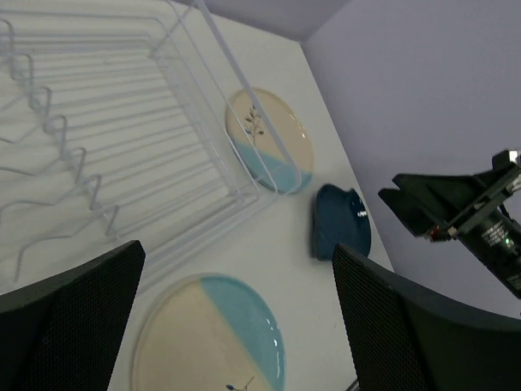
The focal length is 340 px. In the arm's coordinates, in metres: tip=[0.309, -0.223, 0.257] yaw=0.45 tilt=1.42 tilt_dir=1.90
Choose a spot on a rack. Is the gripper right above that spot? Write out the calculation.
Rack: at (106, 149)
Going straight down, the gripper lands at: (80, 319)
Error right in the image ≈ -0.019 m, ignoring height (the point only appears right of the landing spot because of the viewpoint)
Error up in the image ≈ 0.189 m
Image right, in the arm's axes = (cos(yaw), sin(yaw)) = (cos(0.45), sin(0.45)) = (0.900, 0.435)
Image up, in the arm's axes = (-sin(yaw), cos(yaw)) = (-0.435, 0.900)
Move = error right × image right + error up × image up = -0.019 × (0.900, 0.435) + 0.189 × (-0.435, 0.900) = (-0.099, 0.162) m
Goal = tip + move = (0.309, -0.223) + (-0.099, 0.162) = (0.210, -0.061) m
Length of the move = √((-0.099)² + 0.162²) = 0.190 m
Lined up (within 0.02 m)? 0.190 ≥ 0.02, so no
